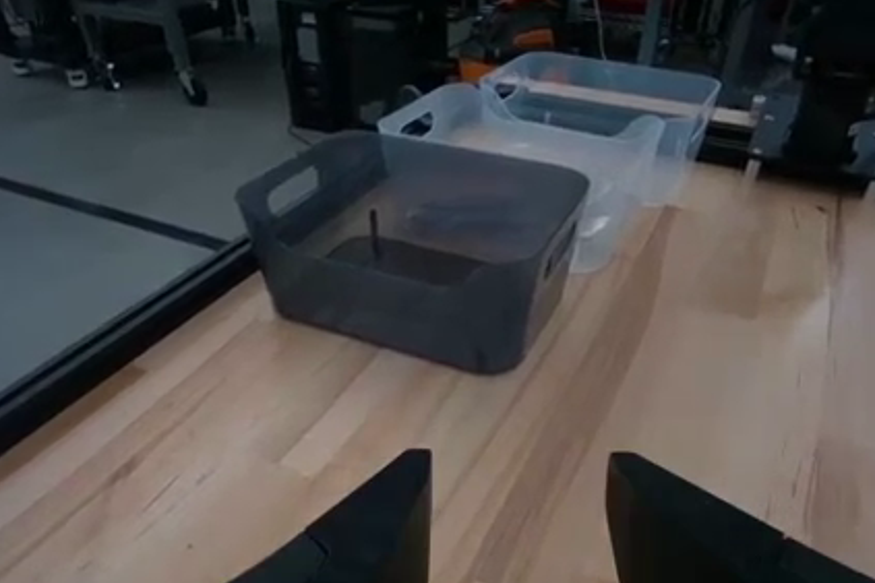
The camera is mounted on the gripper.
**Question:** For the next grasp on the dark bin at pixel (412, 255), shift left or shift right?
A. right B. left
**Answer:** B

